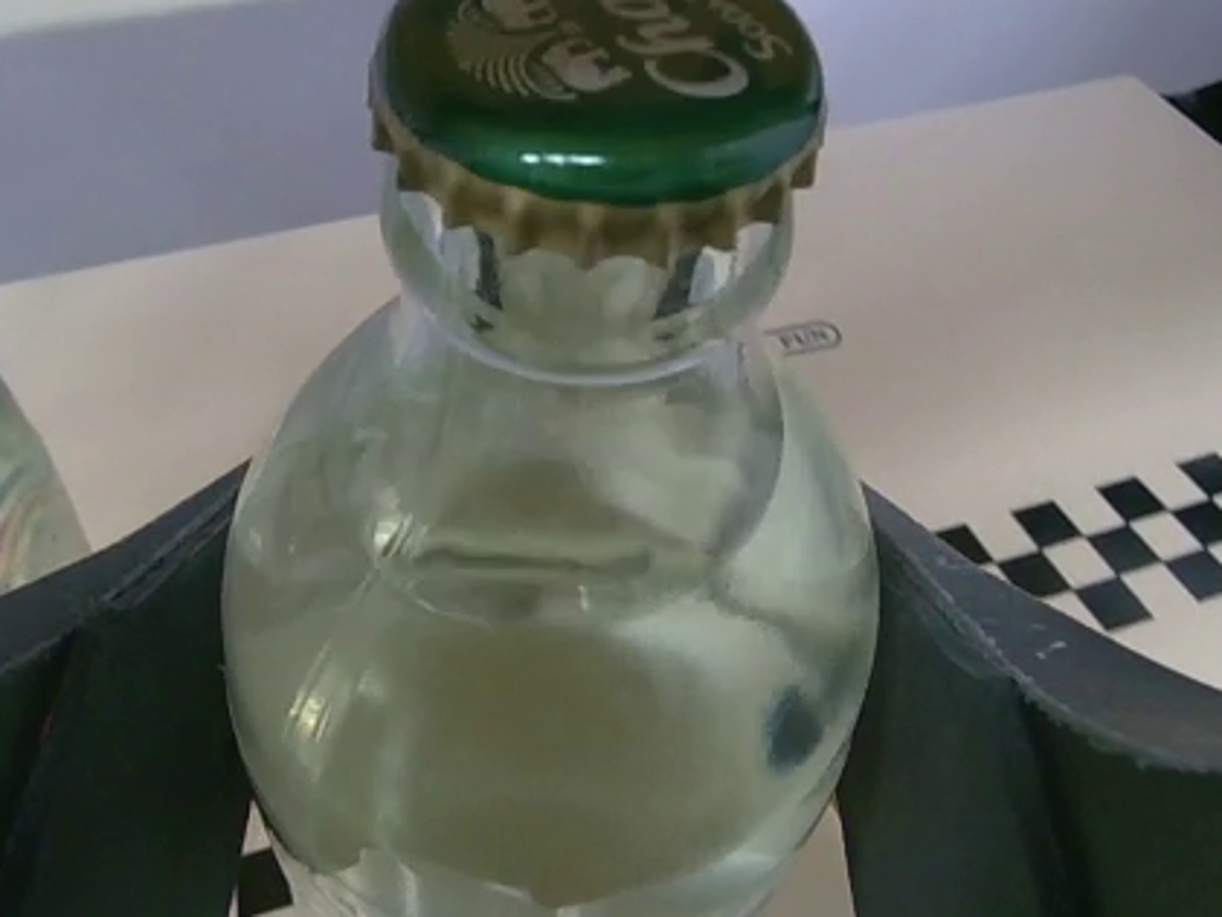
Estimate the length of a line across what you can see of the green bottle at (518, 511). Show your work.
Physical size ≈ 6.1 cm
Opposite edges: (231, 544), (851, 475)
Size in the image = √((851 - 231)² + (544 - 475)²) = 624 px
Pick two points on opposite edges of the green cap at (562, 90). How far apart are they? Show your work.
Physical size ≈ 3.1 cm
Opposite edges: (375, 111), (816, 62)
Size in the image = √((816 - 375)² + (111 - 62)²) = 444 px
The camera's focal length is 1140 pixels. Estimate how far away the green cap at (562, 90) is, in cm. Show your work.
Distance = focal length · physical size / size in the image = 1140 · 3.1 / 444 = 8.0 cm
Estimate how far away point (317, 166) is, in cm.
48.2
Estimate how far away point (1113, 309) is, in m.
0.320
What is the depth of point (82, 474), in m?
0.270
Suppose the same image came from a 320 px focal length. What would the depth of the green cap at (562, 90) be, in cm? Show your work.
Distance = focal length · physical size / size in the image = 320 · 3.1 / 444 = 2.2 cm
